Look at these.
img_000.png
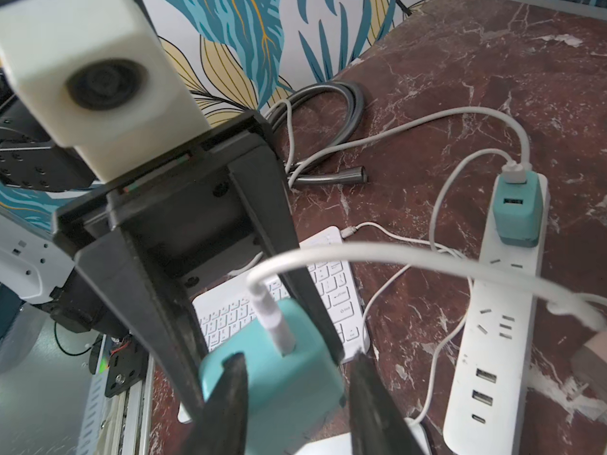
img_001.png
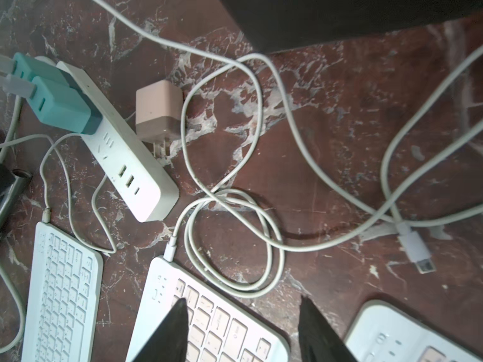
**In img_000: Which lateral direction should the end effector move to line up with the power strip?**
right

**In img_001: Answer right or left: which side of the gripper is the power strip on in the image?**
left

